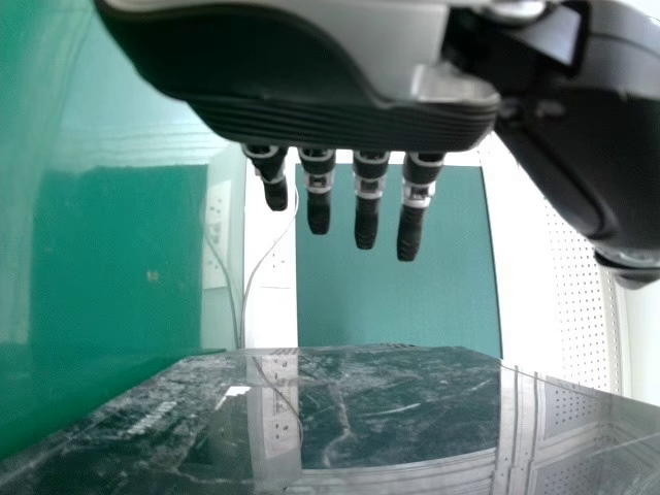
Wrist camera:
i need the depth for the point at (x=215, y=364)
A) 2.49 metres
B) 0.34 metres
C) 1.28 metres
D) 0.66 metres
B
